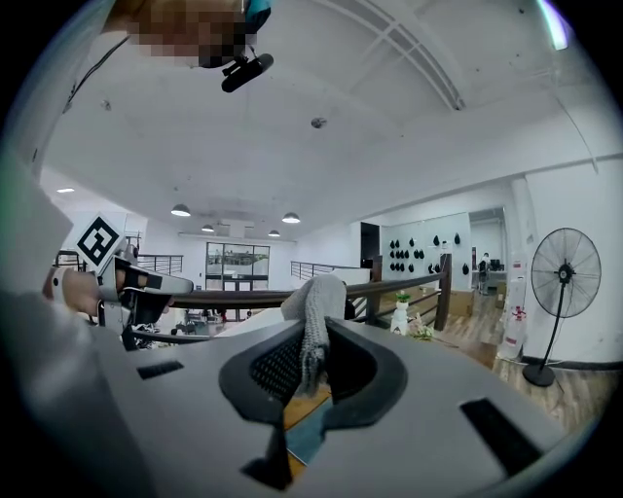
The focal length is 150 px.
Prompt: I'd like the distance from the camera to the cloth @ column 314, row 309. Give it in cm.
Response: 10.5 cm

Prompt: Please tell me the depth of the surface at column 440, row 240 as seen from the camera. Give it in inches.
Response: 128.7 in

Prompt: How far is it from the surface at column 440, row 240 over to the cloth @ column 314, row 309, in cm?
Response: 462.9 cm

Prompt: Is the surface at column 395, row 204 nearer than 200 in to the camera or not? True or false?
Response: True

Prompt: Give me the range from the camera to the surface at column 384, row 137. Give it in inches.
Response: 98.7 in

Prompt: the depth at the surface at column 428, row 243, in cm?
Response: 356.7 cm

